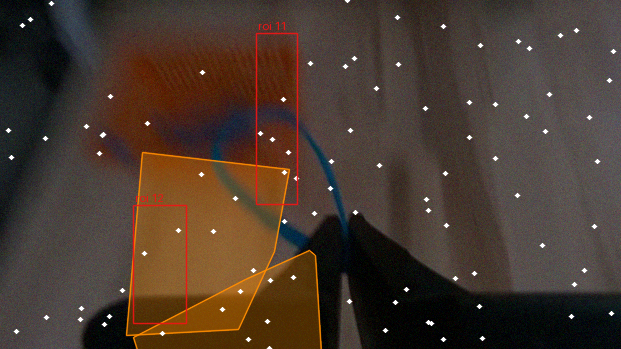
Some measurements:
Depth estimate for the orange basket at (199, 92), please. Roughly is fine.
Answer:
Approximately 298 mm.
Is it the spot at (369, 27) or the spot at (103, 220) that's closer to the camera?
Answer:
It looks like the spot at (103, 220) is nearer.
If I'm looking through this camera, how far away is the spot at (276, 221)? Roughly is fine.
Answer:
It's roughly 253 mm from the lens.
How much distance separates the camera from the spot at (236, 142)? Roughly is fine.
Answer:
Estimated at 278 mm.
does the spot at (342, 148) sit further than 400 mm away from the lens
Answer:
nope
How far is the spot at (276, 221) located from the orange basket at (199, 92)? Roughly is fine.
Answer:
Somewhere around 147 mm.
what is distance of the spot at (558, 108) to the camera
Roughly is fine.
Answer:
That's 278 mm.
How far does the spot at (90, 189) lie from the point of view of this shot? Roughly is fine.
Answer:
About 271 mm.
